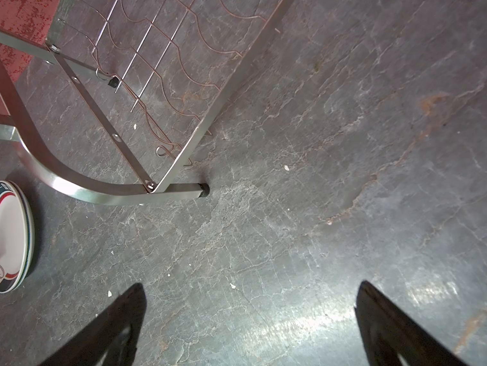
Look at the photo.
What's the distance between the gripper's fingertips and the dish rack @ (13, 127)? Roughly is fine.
About 7 in from the dish rack @ (13, 127).
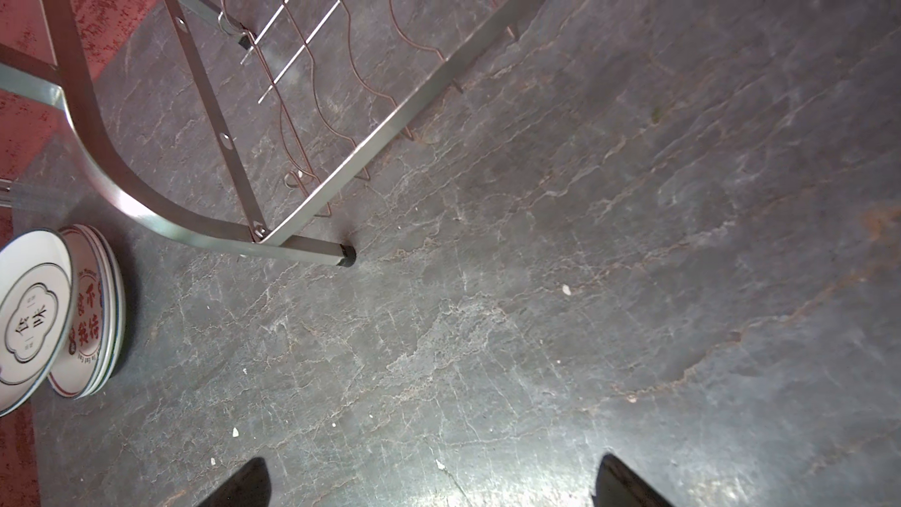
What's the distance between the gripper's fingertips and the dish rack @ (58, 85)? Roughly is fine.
About 8 in from the dish rack @ (58, 85).
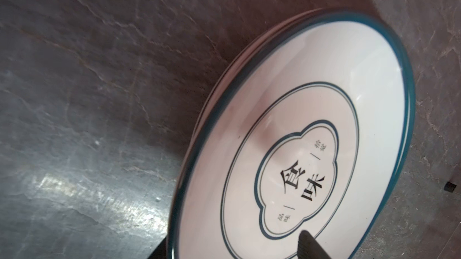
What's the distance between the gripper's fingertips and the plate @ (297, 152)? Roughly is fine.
About 3 in from the plate @ (297, 152).
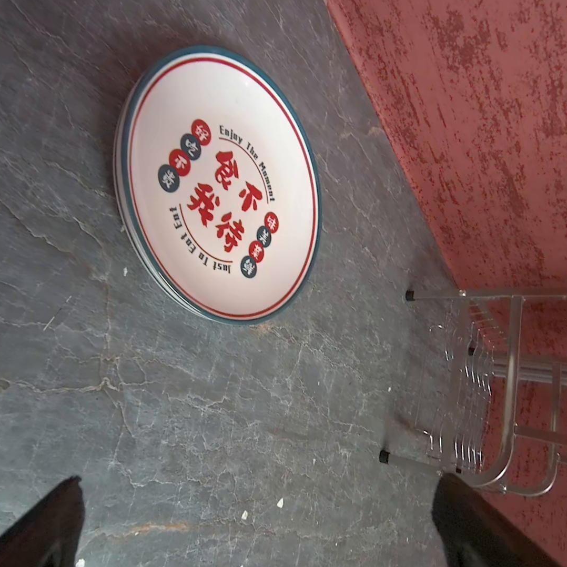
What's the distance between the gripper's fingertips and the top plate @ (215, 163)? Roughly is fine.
About 10 in from the top plate @ (215, 163).
